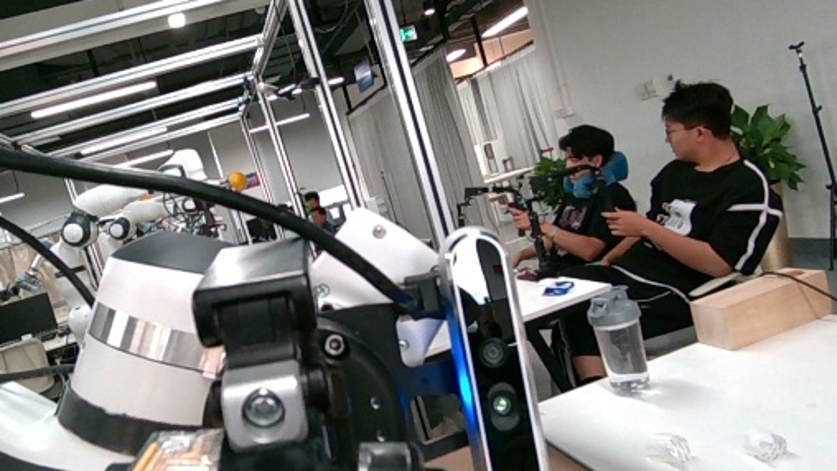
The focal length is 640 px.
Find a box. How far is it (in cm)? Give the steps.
Location: (758, 310)
Opposite edges: (751, 279), (772, 334)
Apparent size = sqrt((772 - 751)**2 + (334 - 279)**2) = 59 px
Real size ~ 12.3 cm
Distance from the camera = focal length * real size / apparent size = 640 * 12.3 / 59 = 133.4 cm
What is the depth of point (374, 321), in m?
0.29
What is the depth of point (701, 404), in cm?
111.0
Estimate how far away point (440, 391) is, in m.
0.29
